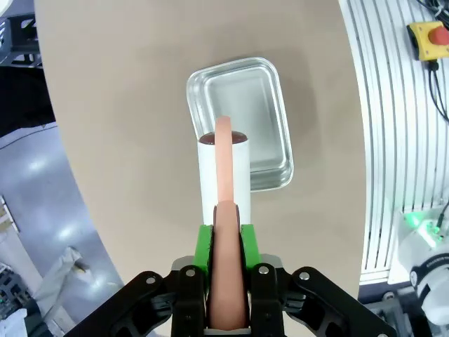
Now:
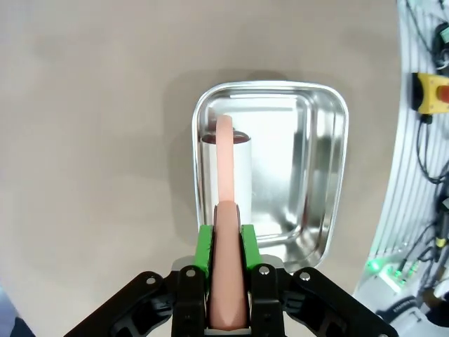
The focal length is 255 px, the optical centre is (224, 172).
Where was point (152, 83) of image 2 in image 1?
[173, 78]
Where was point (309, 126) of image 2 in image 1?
[270, 84]
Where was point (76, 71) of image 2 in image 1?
[133, 79]
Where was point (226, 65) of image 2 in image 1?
[211, 59]
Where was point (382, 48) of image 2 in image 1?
[321, 14]
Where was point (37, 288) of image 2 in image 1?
[119, 221]
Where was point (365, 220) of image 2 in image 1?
[348, 154]
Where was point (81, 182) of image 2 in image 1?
[144, 140]
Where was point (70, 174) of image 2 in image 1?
[138, 137]
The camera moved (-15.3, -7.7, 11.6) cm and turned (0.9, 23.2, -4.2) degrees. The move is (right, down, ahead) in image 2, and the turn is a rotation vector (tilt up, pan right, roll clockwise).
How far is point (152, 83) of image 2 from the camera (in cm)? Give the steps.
In image 1: (173, 78)
Lens distortion: too large to triangulate
Depth by eye ≈ 21.5 cm
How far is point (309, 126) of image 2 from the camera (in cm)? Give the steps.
In image 1: (270, 84)
Lens distortion: too large to triangulate
Depth by eye ≈ 24.1 cm
